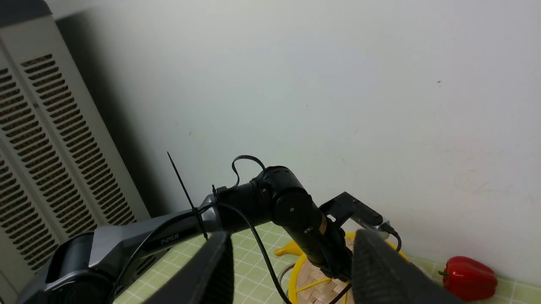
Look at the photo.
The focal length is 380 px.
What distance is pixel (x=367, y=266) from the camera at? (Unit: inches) Depth: 3.9 inches.
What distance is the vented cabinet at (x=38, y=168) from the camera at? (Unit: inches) Depth: 36.9 inches.
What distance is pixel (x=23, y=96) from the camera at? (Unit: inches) Depth: 35.2 inches.
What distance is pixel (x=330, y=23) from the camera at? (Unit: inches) Depth: 25.8 inches.
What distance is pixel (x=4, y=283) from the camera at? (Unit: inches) Depth: 35.1 inches.
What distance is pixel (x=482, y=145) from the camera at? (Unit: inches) Depth: 24.6 inches.
